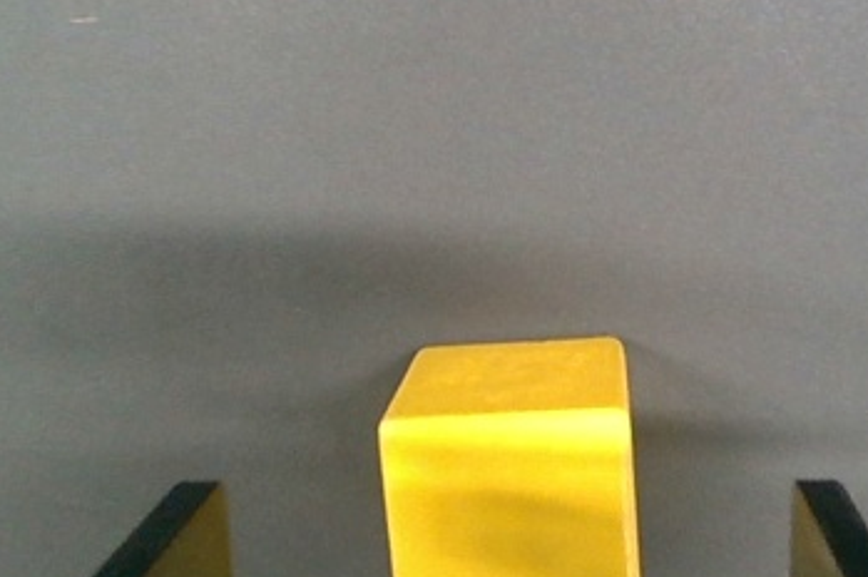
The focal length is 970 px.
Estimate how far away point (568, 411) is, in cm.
18.7
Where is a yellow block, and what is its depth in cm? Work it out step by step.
Position in the image: (513, 491)
Edges: (384, 503), (635, 488)
Size in the image = √((635 − 384)² + (503 − 488)²) = 251 px
Physical size ≈ 4.9 cm
Depth = focal length × physical size ÷ size in the image = 970 × 4.9 ÷ 251 = 18.9 cm
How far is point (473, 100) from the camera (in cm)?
22.9
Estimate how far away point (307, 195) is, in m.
0.233
